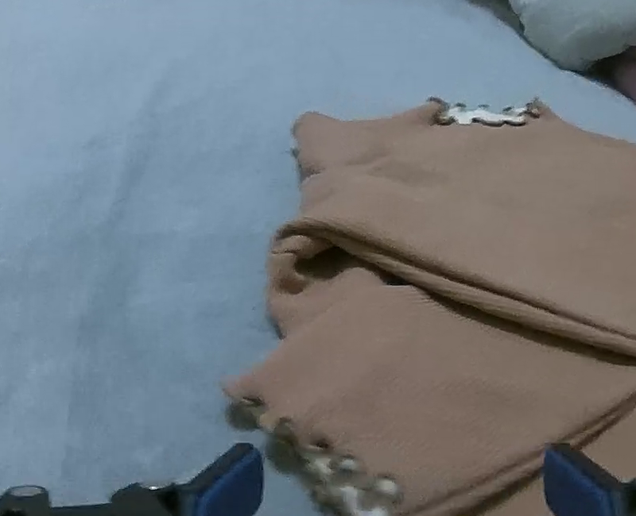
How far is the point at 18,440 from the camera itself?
0.187 metres

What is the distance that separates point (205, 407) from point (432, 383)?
82mm

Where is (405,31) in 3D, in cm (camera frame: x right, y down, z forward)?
(9.2, -26.1, 64.0)

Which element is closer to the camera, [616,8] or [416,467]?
[416,467]

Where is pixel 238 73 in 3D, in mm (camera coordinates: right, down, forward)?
(-68, -153, 474)

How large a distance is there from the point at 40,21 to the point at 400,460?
26.08 inches

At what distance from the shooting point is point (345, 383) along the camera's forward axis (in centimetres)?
19.4

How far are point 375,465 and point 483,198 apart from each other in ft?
0.653

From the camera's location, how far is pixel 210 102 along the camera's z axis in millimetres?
424

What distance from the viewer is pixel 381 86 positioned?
47.9cm

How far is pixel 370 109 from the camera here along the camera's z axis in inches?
17.12

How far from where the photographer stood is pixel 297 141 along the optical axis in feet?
1.143

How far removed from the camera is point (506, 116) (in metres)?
0.437

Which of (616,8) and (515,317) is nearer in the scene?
(515,317)

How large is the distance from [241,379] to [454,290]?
0.098m

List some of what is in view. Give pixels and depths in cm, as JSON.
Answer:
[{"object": "grey bed", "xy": [21, 147], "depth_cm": 35.8}, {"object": "brown ribbed sweater", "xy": [498, 274], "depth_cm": 24.9}]

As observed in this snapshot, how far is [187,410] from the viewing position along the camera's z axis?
205mm

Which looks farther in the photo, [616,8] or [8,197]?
[616,8]
